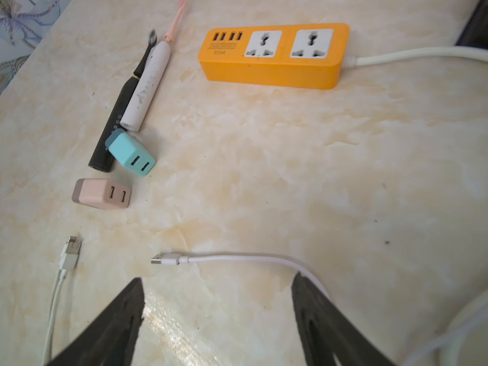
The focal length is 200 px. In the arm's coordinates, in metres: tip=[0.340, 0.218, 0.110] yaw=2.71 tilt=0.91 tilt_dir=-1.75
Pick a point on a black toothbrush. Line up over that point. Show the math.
Black toothbrush: at (119, 107)
Spot straight below the gripper: (254, 282)
Error right in the picture ≈ -0.171 m
Error up in the picture ≈ 0.202 m
Picture right, in the arm's axes = (cos(yaw), sin(yaw)) = (cos(2.71), sin(2.71)) = (-0.908, 0.418)
Picture up, in the arm's axes = (-sin(yaw), cos(yaw)) = (-0.418, -0.908)
Move = error right × picture right + error up × picture up = -0.171 × (-0.908, 0.418) + 0.202 × (-0.418, -0.908) = (0.071, -0.255) m
Goal = tip + move = (0.340, 0.218) + (0.071, -0.255) = (0.411, -0.037) m
Distance to move = √(0.071² + (-0.255)²) = 0.265 m
Lined up already (within 0.02 m)? 0.265 ≥ 0.02, so no
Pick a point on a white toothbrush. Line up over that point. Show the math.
White toothbrush: at (148, 86)
Spot straight below the gripper: (254, 282)
Error right in the picture ≈ -0.129 m
Error up in the picture ≈ 0.228 m
Picture right, in the arm's axes = (cos(yaw), sin(yaw)) = (cos(2.71), sin(2.71)) = (-0.908, 0.418)
Picture up, in the arm's axes = (-sin(yaw), cos(yaw)) = (-0.418, -0.908)
Move = error right × picture right + error up × picture up = -0.129 × (-0.908, 0.418) + 0.228 × (-0.418, -0.908) = (0.022, -0.261) m
Goal = tip + move = (0.340, 0.218) + (0.022, -0.261) = (0.362, -0.043) m
Distance to move = √(0.022² + (-0.261)²) = 0.262 m
Lined up already (within 0.02 m)? 0.262 ≥ 0.02, so no
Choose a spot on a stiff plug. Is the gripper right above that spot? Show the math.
Stiff plug: at (164, 258)
Spot straight below the gripper: (254, 282)
Error right in the picture ≈ -0.090 m
Error up in the picture ≈ 0.018 m
Picture right, in the arm's axes = (cos(yaw), sin(yaw)) = (cos(2.71), sin(2.71)) = (-0.908, 0.418)
Picture up, in the arm's axes = (-sin(yaw), cos(yaw)) = (-0.418, -0.908)
Move = error right × picture right + error up × picture up = -0.090 × (-0.908, 0.418) + 0.018 × (-0.418, -0.908) = (0.074, -0.054) m
Goal = tip + move = (0.340, 0.218) + (0.074, -0.054) = (0.414, 0.164) m
Distance to move = √(0.074² + (-0.054)²) = 0.092 m
Lined up (within 0.02 m)? 0.092 ≥ 0.02, so no
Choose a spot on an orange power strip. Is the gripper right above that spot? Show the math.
Orange power strip: at (272, 55)
Spot straight below the gripper: (254, 282)
Error right in the picture ≈ 0.038 m
Error up in the picture ≈ 0.201 m
Picture right, in the arm's axes = (cos(yaw), sin(yaw)) = (cos(2.71), sin(2.71)) = (-0.908, 0.418)
Picture up, in the arm's axes = (-sin(yaw), cos(yaw)) = (-0.418, -0.908)
Move = error right × picture right + error up × picture up = 0.038 × (-0.908, 0.418) + 0.201 × (-0.418, -0.908) = (-0.119, -0.167) m
Goal = tip + move = (0.340, 0.218) + (-0.119, -0.167) = (0.221, 0.051) m
Distance to move = √((-0.119)² + (-0.167)²) = 0.205 m
Lined up (within 0.02 m)? 0.205 ≥ 0.02, so no
